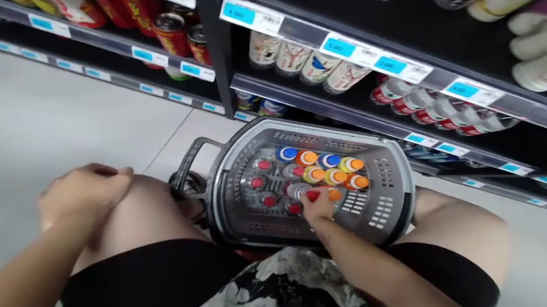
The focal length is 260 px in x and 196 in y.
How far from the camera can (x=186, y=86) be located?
880mm

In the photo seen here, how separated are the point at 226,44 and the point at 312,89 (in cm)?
25.3

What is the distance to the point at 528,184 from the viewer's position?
1.054 metres

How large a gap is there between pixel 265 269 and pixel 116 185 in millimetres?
271

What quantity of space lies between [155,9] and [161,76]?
45.3 cm

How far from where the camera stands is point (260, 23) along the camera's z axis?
0.976ft

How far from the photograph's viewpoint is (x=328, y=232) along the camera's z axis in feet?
1.773

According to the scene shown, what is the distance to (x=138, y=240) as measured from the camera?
44.8cm

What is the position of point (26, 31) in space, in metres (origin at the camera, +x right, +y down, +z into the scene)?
(-0.772, -0.516, 0.833)

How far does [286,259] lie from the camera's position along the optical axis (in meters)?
0.484

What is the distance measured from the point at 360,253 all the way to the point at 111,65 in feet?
3.212

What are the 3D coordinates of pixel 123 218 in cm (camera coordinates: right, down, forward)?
(-20.4, 10.9, 44.4)

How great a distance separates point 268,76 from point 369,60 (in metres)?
0.321

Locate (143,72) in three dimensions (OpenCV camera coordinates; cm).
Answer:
(-42.6, -35.9, 86.4)

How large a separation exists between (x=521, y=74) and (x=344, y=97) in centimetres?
35.1

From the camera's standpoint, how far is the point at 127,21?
0.507 meters

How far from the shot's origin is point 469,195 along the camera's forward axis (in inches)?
43.07

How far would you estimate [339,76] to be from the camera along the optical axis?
18.84 inches
